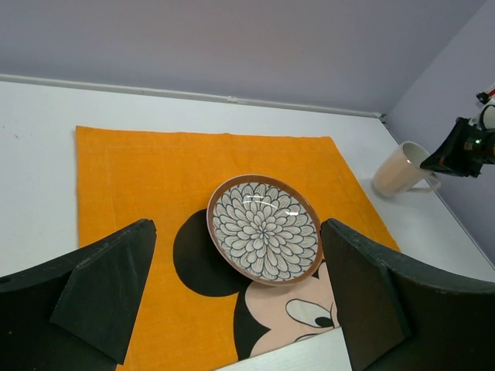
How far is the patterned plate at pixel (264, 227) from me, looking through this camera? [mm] 517 mm.
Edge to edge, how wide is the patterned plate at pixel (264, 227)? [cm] 20.2 cm.
